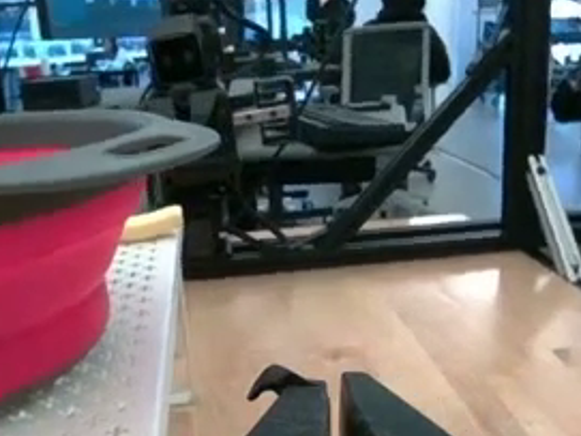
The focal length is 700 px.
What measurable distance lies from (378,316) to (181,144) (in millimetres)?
460

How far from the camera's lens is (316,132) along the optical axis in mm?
1187

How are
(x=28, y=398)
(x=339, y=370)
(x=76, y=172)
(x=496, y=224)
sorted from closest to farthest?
(x=76, y=172) → (x=28, y=398) → (x=339, y=370) → (x=496, y=224)

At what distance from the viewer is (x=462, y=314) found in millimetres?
631

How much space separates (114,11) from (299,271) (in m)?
0.762

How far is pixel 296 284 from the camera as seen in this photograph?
2.410 feet

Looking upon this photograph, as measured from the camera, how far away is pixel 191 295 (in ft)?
2.373

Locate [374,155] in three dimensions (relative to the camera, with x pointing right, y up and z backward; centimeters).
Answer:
(13.7, 10.1, -117.9)

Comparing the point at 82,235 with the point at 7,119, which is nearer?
the point at 82,235

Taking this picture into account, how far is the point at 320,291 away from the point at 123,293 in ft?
1.311

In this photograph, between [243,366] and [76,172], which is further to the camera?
[243,366]

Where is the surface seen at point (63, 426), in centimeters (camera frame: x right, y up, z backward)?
(-7.1, -6.5, -20.8)

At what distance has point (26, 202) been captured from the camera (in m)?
0.172

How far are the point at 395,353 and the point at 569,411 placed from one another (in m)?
0.145

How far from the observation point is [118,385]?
0.234 metres

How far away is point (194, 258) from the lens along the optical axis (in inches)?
30.52

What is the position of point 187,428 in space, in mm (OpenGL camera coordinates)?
(-71, -143, -461)

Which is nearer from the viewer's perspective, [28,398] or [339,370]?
[28,398]

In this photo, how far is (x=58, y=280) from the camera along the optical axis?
19.8cm

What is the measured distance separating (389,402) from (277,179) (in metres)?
1.109

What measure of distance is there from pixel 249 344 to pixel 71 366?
37.2 cm

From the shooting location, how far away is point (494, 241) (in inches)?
32.06

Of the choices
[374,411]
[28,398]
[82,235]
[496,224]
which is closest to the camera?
[374,411]
